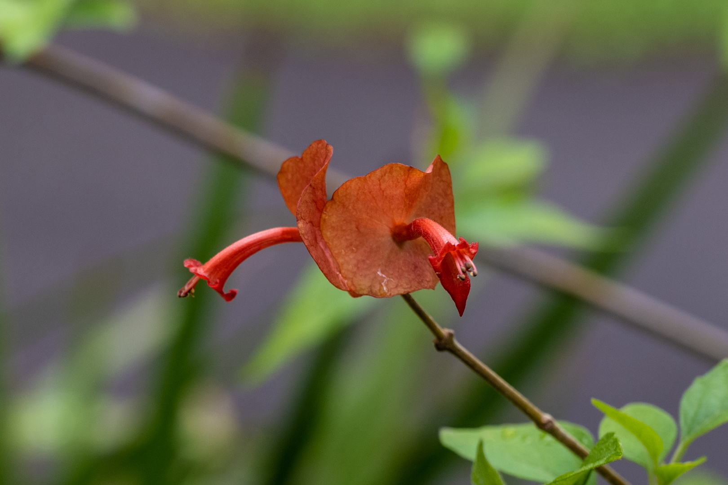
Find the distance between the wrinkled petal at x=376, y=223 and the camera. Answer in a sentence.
From the viewpoint of this photo, the wrinkled petal at x=376, y=223 is 7.2 inches away.
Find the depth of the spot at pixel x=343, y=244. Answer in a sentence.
From where the picture was taken, the spot at pixel x=343, y=244 is about 7.2 inches away.
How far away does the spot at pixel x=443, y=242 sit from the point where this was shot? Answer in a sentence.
The distance between the lens and the spot at pixel x=443, y=242 is 7.0 inches.
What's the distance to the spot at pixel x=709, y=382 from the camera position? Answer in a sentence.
The depth of the spot at pixel x=709, y=382 is 7.8 inches.
